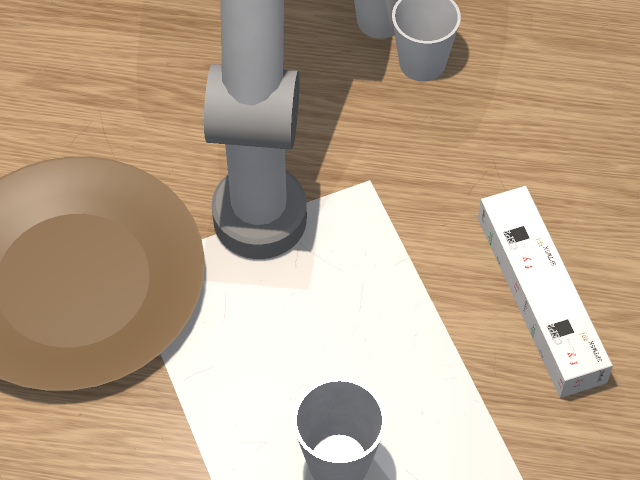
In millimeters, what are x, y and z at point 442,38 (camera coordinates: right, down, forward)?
(118, -194, 1551)

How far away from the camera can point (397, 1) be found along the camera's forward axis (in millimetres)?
1574

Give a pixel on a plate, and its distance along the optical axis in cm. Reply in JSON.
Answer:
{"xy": [91, 272], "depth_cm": 150.1}

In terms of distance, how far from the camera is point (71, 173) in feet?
5.055

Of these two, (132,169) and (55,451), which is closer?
(55,451)

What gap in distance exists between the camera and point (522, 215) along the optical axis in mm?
1493

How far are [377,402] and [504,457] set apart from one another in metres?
0.144

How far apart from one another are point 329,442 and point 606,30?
1.773 feet

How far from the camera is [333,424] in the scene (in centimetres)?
140.2

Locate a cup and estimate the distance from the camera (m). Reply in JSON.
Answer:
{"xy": [424, 27], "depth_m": 1.618}

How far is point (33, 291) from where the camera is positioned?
1.491m

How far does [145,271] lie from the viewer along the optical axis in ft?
4.925

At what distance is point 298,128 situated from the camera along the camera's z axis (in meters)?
1.589

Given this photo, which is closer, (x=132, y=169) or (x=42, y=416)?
(x=42, y=416)

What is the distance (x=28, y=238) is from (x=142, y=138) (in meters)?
0.154

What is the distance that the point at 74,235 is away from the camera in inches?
59.90

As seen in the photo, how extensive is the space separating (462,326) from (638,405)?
0.173 meters

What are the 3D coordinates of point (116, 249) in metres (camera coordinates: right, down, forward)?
(-0.192, 0.009, 1.513)
